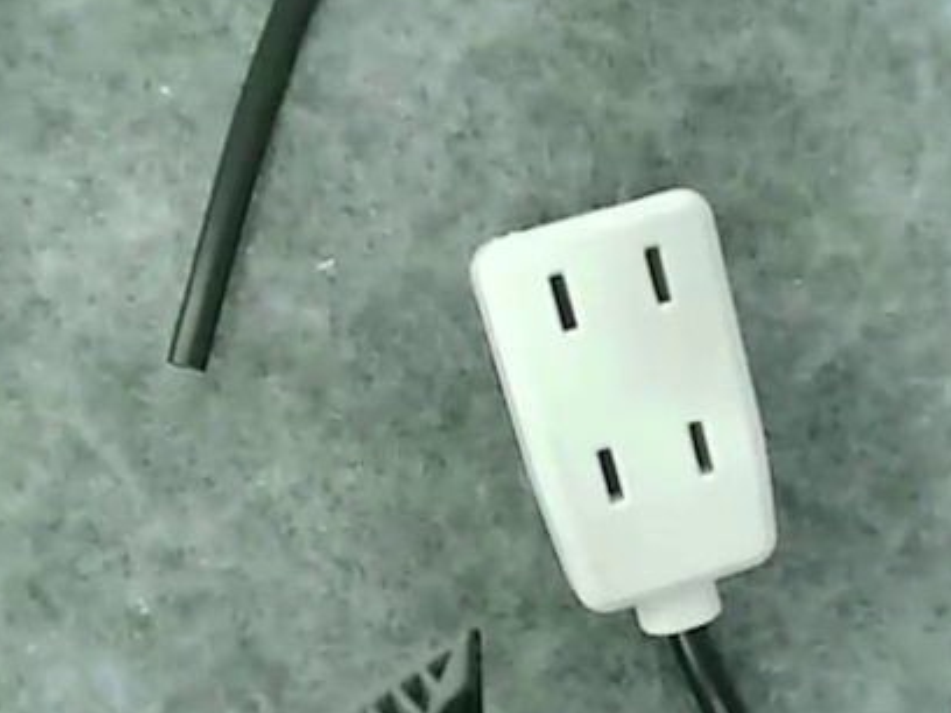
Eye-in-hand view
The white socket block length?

2.2 inches.

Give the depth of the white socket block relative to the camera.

5.1 inches.

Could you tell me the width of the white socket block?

1.2 inches.

